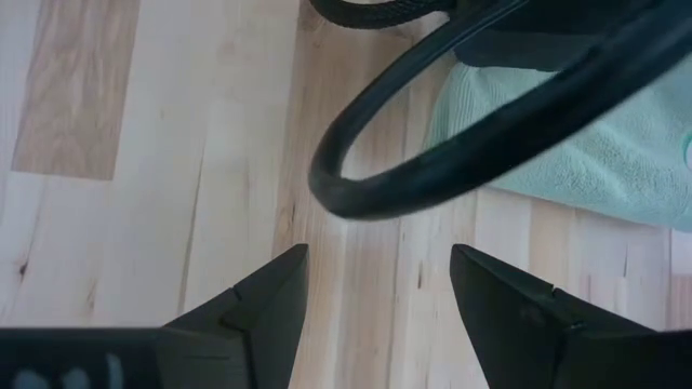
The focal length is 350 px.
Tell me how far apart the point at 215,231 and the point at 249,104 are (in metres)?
0.076

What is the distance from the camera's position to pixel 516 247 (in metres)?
0.241

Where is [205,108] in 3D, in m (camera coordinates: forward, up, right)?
(0.200, 0.051, -0.081)

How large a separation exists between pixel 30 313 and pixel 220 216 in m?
0.102

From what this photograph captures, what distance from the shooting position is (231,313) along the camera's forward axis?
62 mm

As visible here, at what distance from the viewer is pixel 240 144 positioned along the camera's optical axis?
0.203 meters

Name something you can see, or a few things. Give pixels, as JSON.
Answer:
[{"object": "black cable", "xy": [454, 162]}]

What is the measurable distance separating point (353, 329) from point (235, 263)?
0.080 m

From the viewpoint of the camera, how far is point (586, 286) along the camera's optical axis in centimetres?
25.2

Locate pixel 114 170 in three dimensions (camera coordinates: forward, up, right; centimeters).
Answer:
(18.7, 1.4, -12.6)

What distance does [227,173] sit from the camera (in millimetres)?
200

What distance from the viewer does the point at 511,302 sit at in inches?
2.89

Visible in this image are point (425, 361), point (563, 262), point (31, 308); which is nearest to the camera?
point (31, 308)

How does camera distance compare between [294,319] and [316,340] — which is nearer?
[294,319]

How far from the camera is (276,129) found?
208 millimetres

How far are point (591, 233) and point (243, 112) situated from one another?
258mm

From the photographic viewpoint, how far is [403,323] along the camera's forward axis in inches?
8.60

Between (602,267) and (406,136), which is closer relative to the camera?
(406,136)
